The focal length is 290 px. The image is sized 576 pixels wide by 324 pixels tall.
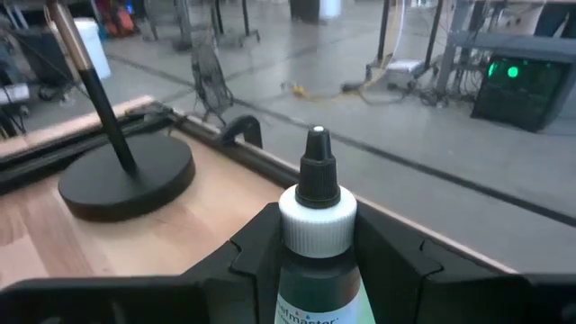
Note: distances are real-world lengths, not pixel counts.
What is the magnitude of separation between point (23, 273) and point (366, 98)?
271.9 centimetres

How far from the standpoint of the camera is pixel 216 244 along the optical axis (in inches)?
11.31

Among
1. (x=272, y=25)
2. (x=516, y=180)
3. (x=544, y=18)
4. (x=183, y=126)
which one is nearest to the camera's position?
(x=183, y=126)

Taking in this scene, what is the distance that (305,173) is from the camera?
9.6 centimetres

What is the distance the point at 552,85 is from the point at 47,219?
2.632m

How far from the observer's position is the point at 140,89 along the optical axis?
10.332 feet

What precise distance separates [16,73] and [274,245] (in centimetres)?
425.5

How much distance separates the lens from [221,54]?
4175mm

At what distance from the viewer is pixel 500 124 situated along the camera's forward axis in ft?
7.174

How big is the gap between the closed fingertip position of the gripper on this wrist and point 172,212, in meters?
0.262

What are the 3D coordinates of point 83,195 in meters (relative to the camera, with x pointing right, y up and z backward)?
(-0.224, -0.034, -0.315)

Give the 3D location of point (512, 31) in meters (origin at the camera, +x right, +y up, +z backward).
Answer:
(1.755, 1.044, -2.269)

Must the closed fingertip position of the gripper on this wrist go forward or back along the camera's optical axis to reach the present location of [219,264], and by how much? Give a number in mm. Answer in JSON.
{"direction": "back", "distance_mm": 47}

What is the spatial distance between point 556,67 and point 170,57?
13.907 feet

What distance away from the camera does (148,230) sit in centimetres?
30.6

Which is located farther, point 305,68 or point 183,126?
point 305,68

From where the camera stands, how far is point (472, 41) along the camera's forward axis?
2.213 meters

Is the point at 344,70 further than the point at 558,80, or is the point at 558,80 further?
the point at 344,70

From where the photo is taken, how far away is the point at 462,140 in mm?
2030

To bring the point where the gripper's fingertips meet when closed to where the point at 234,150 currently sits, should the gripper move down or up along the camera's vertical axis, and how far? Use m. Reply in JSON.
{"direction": "up", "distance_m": 0.037}

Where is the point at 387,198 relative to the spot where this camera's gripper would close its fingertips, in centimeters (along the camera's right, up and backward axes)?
(52.6, -16.8, -148.0)

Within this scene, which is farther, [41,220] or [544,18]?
[544,18]

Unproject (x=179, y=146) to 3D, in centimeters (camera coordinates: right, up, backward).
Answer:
(-14.8, 2.4, -39.5)

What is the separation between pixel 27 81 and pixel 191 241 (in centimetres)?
405.5

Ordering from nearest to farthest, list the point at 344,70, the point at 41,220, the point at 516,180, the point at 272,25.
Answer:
1. the point at 41,220
2. the point at 516,180
3. the point at 344,70
4. the point at 272,25

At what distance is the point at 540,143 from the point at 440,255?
2519 mm

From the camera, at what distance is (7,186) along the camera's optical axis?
366mm
